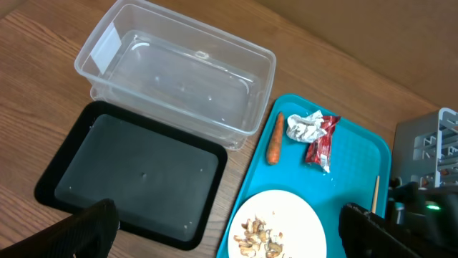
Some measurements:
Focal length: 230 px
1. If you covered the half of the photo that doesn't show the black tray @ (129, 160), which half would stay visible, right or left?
left
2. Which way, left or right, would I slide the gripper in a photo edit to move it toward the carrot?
right
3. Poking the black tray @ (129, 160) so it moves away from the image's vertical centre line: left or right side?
right
